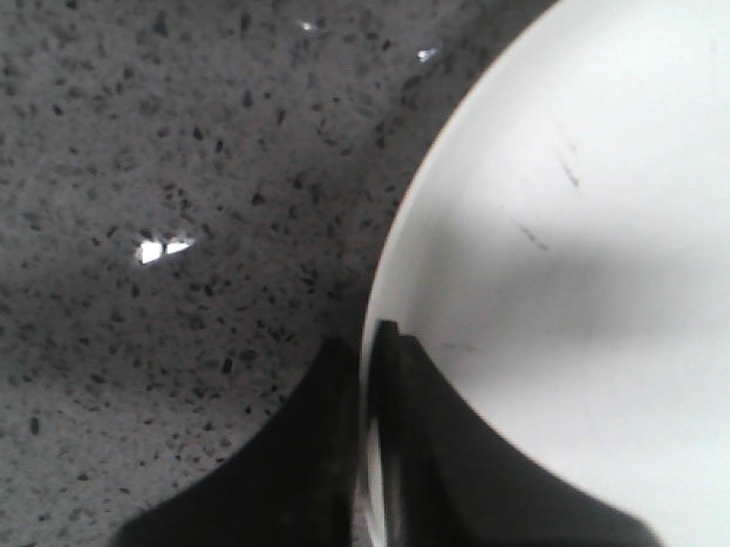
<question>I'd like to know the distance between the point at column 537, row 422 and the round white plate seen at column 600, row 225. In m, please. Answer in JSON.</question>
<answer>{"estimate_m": 0.049}</answer>
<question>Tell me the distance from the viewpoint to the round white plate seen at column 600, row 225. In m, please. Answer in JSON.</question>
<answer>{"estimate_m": 0.128}</answer>
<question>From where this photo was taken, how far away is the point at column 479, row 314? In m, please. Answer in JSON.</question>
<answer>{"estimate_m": 0.131}</answer>
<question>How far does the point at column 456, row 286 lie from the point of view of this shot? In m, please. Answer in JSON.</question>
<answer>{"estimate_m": 0.128}</answer>
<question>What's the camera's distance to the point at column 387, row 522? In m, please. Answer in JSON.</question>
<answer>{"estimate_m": 0.106}</answer>
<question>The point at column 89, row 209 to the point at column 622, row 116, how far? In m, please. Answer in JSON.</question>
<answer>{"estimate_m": 0.112}</answer>
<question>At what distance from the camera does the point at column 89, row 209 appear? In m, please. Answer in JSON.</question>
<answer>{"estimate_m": 0.116}</answer>
